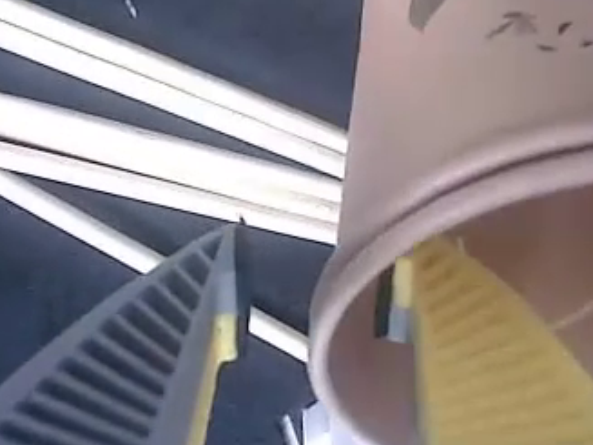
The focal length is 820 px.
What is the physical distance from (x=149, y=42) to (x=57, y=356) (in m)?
0.104

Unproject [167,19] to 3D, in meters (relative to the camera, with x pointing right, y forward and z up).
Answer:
(-0.029, 0.185, 0.046)

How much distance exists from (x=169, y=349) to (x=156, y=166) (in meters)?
0.104

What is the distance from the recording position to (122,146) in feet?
0.654

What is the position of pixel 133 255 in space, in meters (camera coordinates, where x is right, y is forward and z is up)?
(-0.042, 0.215, -0.008)

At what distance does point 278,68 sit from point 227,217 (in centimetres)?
4.1

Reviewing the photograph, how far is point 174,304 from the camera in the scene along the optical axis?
0.369 ft

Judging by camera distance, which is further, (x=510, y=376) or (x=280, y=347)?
(x=280, y=347)

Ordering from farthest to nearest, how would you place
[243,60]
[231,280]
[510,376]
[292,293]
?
[292,293] → [243,60] → [231,280] → [510,376]

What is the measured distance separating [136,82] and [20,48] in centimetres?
2.7

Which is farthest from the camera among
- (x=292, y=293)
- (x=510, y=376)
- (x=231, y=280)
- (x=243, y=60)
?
(x=292, y=293)

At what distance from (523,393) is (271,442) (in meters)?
0.170

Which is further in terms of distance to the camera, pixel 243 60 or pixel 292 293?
pixel 292 293

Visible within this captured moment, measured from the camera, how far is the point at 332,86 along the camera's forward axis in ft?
0.633

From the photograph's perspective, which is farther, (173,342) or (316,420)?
(316,420)

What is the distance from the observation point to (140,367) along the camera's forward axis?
101 millimetres

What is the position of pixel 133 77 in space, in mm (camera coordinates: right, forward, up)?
(-38, 191, 34)

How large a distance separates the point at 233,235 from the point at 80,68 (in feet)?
0.274

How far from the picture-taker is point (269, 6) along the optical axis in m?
0.182

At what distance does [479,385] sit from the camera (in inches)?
3.82

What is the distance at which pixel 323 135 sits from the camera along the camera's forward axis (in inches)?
7.81

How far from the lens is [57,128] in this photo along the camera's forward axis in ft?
0.646

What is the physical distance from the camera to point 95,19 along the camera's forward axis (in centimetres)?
18.5
